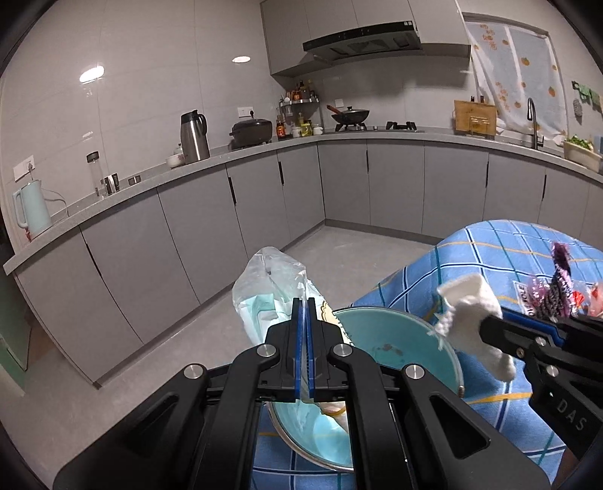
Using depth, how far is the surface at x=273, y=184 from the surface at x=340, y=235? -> The segment joining the surface at x=273, y=184 and the surface at x=340, y=235 has a length of 2.3 feet.
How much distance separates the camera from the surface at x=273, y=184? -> In this image, the depth of the surface at x=273, y=184 is roughly 4.6 feet.
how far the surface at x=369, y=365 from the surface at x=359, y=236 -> The surface at x=369, y=365 and the surface at x=359, y=236 are 5.7 feet apart.
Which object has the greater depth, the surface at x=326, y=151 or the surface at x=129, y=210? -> Between the surface at x=326, y=151 and the surface at x=129, y=210, the more distant from the lens is the surface at x=326, y=151.
